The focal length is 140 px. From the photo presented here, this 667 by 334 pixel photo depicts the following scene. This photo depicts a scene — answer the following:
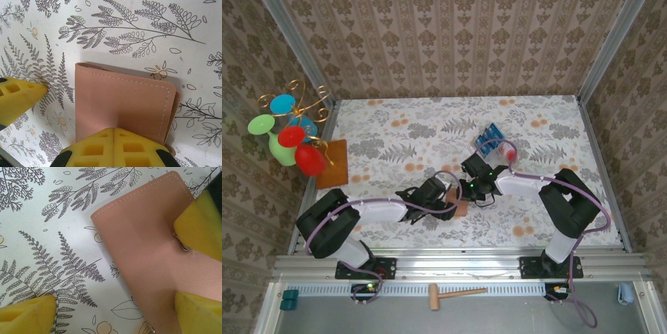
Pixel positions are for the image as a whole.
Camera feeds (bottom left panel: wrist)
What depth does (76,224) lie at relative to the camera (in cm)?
10.3

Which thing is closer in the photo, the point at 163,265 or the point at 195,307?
the point at 195,307

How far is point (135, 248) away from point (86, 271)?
39 mm

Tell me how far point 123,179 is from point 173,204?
4.6 cm

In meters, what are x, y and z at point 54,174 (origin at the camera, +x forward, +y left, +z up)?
(0.106, 0.045, 0.061)

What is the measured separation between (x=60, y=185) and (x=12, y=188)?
1.40 inches

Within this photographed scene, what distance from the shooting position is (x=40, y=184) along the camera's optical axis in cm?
10.4

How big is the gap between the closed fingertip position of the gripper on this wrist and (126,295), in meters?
0.011

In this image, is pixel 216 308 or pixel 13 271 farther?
pixel 13 271

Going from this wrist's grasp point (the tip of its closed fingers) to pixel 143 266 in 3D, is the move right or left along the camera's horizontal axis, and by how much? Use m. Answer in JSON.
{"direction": "right", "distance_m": 0.019}

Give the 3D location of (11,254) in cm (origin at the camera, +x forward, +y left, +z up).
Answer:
(9.7, 7.3, -0.3)

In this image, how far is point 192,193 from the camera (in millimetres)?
115

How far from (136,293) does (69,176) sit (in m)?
0.103

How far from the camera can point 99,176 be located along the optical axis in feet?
0.359

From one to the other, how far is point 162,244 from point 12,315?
0.101 m

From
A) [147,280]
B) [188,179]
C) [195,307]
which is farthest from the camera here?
[188,179]

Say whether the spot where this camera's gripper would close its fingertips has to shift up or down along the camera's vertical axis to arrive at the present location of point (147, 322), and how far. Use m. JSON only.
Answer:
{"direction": "down", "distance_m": 0.019}

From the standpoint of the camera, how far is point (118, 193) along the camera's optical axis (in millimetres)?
109

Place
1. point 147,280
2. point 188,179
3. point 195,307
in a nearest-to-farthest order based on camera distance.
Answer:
point 195,307
point 147,280
point 188,179

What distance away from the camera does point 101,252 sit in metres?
0.103

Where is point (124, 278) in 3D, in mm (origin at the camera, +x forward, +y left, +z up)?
(94, -9, -20)

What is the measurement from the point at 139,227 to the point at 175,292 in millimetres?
51

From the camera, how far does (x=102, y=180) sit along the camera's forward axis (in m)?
0.109

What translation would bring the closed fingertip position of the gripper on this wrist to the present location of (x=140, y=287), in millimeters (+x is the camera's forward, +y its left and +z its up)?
(-1, -18, 9)

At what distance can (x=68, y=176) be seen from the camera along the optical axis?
0.107m

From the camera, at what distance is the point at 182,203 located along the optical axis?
0.098 m

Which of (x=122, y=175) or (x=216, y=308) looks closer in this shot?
(x=216, y=308)
